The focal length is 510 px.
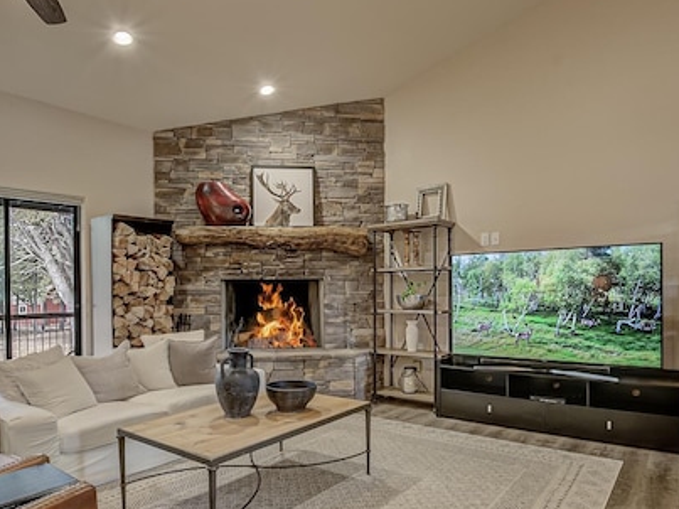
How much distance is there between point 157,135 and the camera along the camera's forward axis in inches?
219

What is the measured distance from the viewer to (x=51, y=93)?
175 inches

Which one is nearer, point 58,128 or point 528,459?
point 528,459

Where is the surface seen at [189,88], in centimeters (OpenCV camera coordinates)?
(-138, -151, 466)

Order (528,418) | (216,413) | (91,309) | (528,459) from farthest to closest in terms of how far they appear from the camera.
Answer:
(91,309)
(528,418)
(528,459)
(216,413)

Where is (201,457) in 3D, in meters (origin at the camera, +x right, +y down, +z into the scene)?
(-0.60, 0.88, 2.12)

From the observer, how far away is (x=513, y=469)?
319 cm

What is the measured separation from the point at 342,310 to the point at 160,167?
2.53 metres

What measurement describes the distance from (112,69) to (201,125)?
138cm

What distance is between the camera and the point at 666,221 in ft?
13.1

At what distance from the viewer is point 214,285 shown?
531 centimetres

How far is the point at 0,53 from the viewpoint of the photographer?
12.2 ft

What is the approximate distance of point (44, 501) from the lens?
144 cm

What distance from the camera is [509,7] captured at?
4544 millimetres

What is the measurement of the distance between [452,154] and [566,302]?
1832 mm

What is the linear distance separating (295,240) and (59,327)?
2432mm

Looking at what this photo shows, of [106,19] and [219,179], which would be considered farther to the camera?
[219,179]

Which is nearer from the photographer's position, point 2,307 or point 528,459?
point 528,459

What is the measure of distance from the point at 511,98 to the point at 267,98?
2.32m

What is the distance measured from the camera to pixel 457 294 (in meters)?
4.64

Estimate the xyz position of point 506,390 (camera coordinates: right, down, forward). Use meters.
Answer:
(1.37, 1.13, 4.19)

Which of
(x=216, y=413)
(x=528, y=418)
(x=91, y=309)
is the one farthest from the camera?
(x=91, y=309)

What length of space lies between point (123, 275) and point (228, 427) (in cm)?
285
